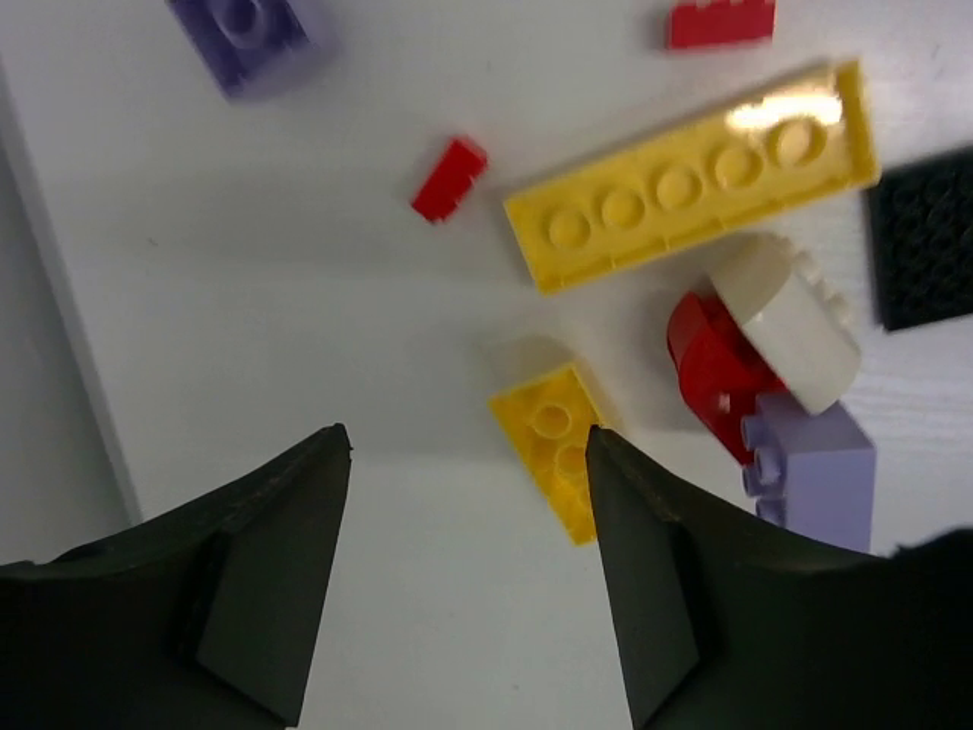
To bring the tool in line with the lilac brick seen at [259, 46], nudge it left.
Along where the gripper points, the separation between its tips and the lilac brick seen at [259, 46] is eight centimetres.
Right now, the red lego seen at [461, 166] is eight centimetres from the gripper tips.
